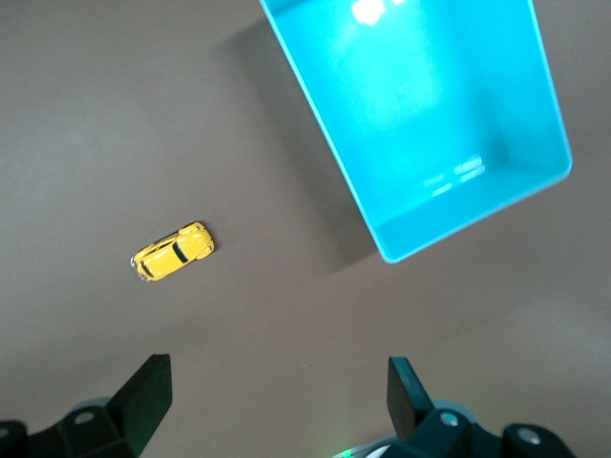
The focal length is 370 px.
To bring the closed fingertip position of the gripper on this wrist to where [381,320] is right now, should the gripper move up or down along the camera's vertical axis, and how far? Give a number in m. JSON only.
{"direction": "down", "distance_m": 0.078}

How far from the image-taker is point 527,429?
0.097 metres

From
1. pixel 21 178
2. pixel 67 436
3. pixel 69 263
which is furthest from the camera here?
pixel 69 263

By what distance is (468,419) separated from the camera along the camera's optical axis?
0.347ft

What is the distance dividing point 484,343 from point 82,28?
708mm

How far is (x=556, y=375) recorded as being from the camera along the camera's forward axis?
0.637 meters

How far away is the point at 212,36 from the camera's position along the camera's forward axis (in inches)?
16.95

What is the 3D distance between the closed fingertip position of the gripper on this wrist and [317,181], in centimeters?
35.4

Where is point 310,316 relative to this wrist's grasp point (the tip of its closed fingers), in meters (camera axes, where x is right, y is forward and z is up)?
(0.015, 0.389, -0.069)

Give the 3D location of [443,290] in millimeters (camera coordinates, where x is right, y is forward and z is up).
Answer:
(207, 563, -92)

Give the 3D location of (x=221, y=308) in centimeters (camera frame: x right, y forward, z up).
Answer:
(-12.5, 53.5, -11.3)

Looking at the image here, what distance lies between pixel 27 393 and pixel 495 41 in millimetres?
792

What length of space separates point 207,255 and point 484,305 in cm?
43.1

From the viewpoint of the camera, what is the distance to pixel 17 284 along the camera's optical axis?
0.494 meters

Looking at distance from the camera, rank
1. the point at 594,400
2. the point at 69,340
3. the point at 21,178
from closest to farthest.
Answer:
the point at 21,178 → the point at 69,340 → the point at 594,400

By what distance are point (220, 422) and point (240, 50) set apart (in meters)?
0.551

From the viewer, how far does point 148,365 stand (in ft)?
0.446

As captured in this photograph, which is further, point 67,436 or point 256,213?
point 256,213

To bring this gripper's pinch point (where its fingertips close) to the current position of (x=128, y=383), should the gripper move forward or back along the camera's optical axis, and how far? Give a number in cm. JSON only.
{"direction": "back", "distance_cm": 3.8}

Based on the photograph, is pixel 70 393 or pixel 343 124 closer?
pixel 343 124

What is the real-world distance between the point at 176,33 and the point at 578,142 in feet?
1.810

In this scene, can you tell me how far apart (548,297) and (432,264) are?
21.1 cm

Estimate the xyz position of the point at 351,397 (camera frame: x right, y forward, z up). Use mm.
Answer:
(72, 605, -275)

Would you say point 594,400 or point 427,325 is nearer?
point 427,325

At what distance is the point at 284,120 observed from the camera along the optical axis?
467 millimetres

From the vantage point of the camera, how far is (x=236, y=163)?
0.477 meters

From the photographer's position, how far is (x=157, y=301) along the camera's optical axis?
522mm
